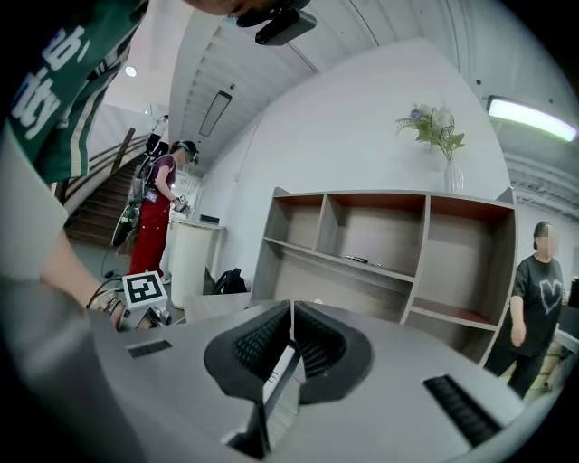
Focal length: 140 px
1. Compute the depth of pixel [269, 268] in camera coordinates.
Close to 76.6cm.
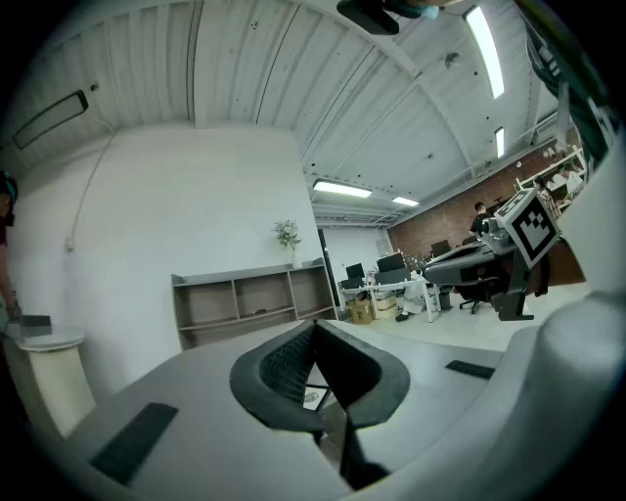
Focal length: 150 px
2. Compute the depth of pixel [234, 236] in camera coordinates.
Close to 91.9cm.
